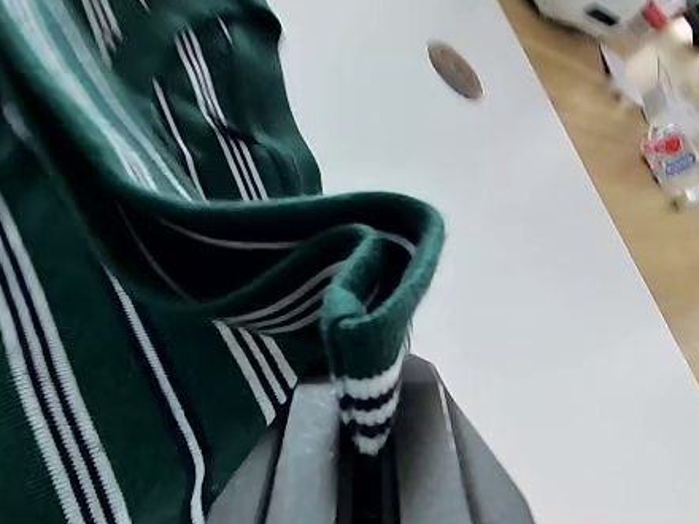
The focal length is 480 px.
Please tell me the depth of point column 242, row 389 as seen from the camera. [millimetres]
136mm
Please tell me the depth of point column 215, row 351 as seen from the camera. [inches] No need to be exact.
6in
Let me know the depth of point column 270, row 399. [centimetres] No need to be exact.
14cm
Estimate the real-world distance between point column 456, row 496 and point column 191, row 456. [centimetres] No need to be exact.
9cm
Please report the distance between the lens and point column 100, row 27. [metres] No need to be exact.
0.19m
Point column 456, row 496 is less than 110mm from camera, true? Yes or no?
Yes
